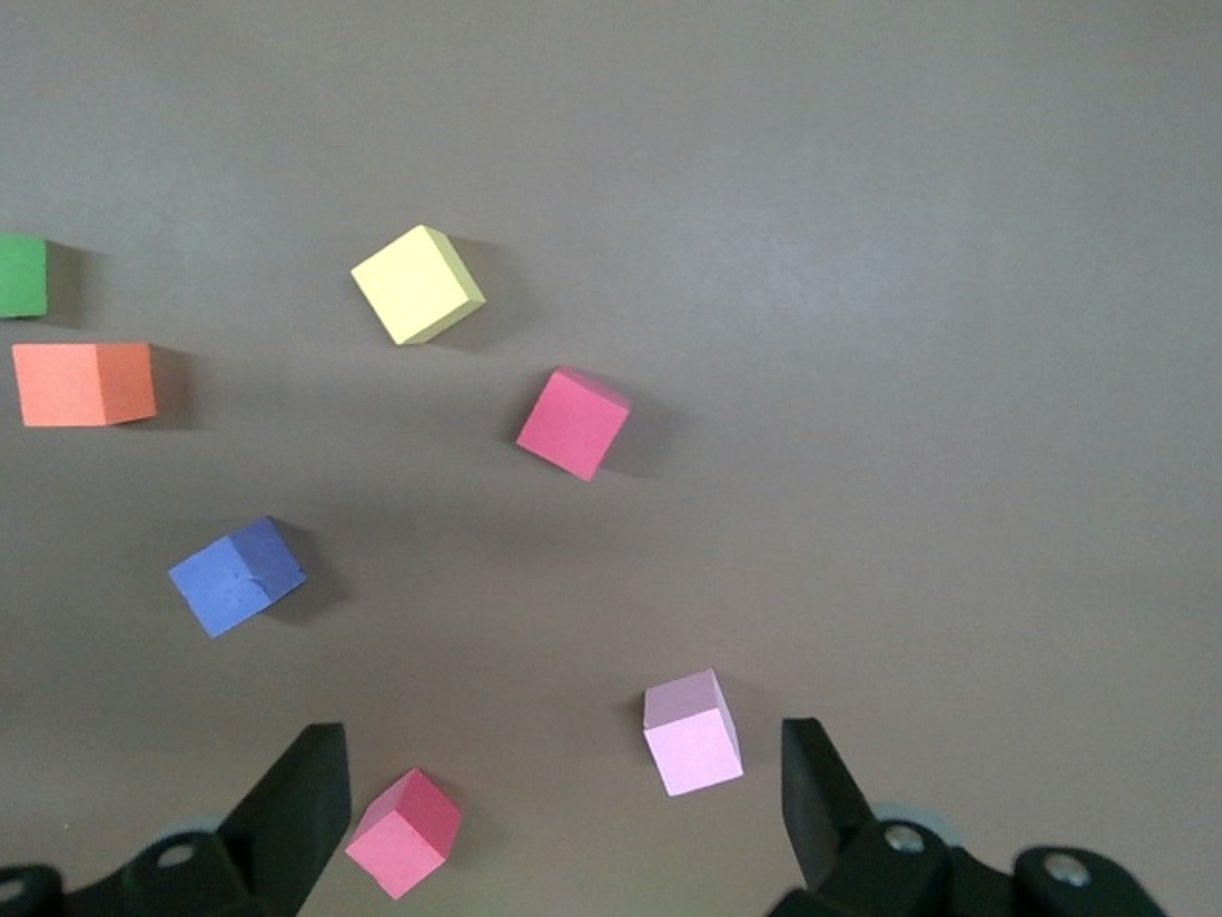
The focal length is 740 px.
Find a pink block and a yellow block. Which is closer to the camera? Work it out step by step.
Pink block: at (401, 841), depth ≈ 58.5 cm
Yellow block: at (417, 285), depth ≈ 49.9 cm
Depths: 49.9 < 58.5
Closer: yellow block
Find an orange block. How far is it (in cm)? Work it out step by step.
Position in the image: (69, 383)
Edges: (84, 344), (84, 425)
Apparent span = 425 − 344 = 81 px
True span ≈ 5.8 cm
Depth = focal length × true span / apparent span = 740 × 5.8 / 81 = 53.0 cm
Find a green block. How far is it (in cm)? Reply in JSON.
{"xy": [23, 256], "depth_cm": 55.3}
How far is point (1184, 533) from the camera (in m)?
0.565
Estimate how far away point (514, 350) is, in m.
0.569
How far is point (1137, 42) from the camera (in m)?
0.506
